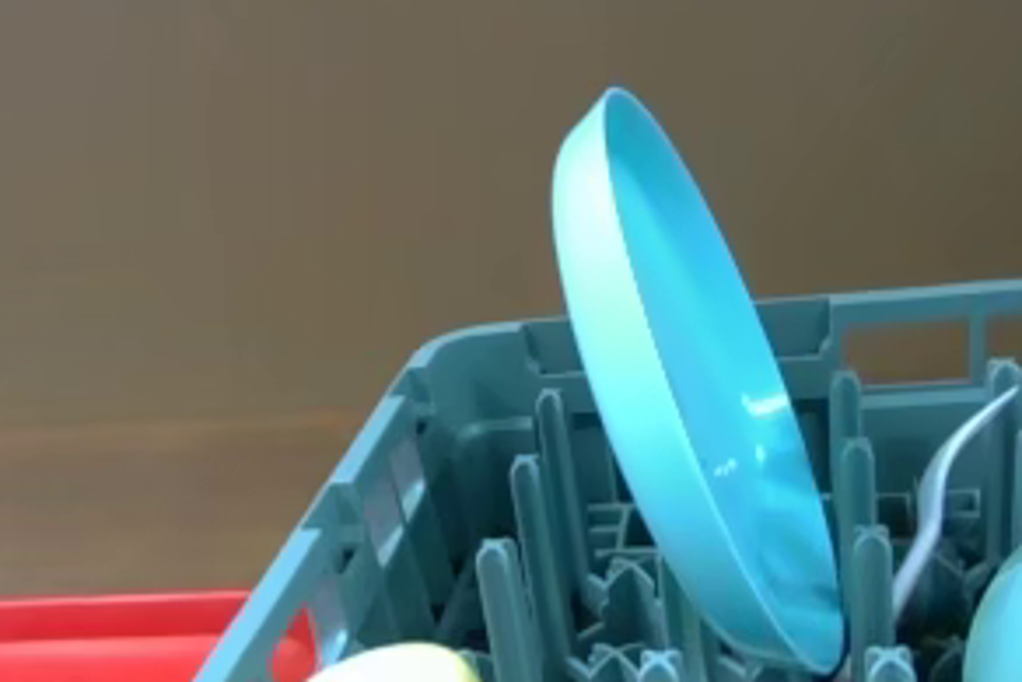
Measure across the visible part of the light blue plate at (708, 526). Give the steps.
Physical size ≈ 15.3 cm
Edges: (586, 118), (792, 665)
Apparent size = sqrt((792 - 586)^2 + (665 - 118)^2) = 585 px
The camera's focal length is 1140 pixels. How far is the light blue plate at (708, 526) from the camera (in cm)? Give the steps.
Distance = focal length * physical size / apparent size = 1140 * 15.3 / 585 = 29.8 cm
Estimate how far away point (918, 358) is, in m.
0.446
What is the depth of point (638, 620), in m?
0.409
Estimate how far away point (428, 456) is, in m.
0.438
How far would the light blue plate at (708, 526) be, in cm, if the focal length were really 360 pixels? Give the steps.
Distance = focal length * physical size / apparent size = 360 * 15.3 / 585 = 9.4 cm
